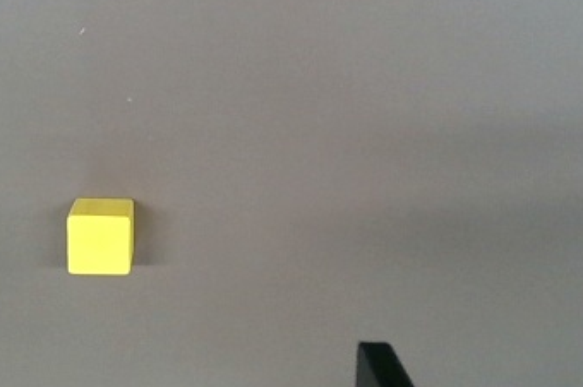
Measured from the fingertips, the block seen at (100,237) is 372 mm away.
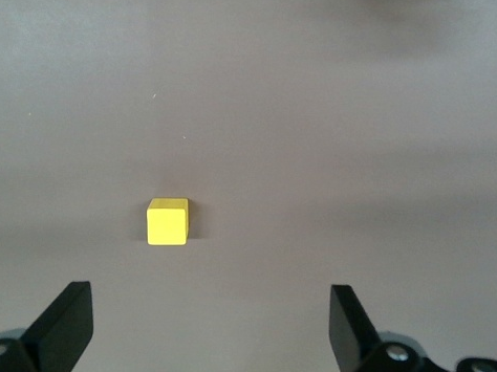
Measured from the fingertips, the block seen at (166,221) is 374 mm away.
